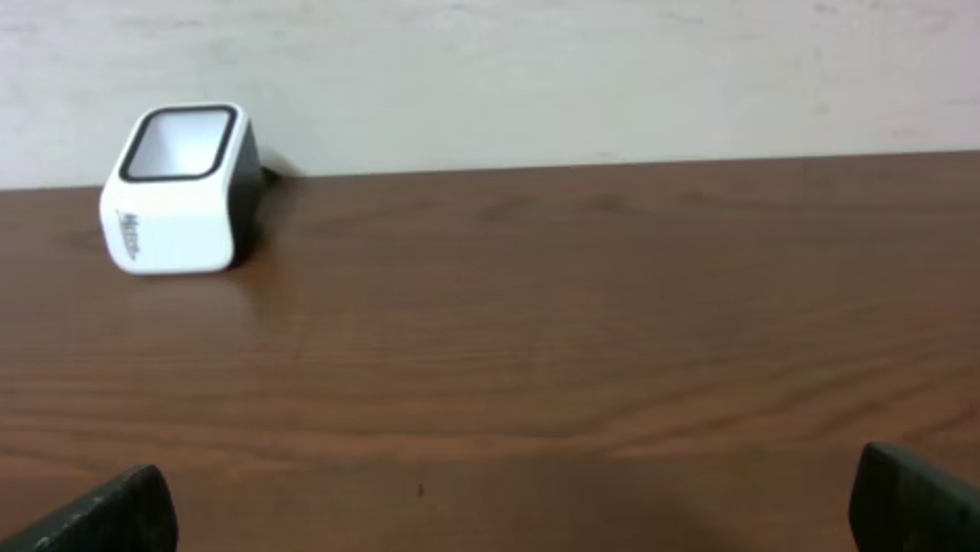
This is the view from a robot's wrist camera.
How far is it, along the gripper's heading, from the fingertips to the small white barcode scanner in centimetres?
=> 35.3
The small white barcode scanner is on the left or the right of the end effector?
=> left
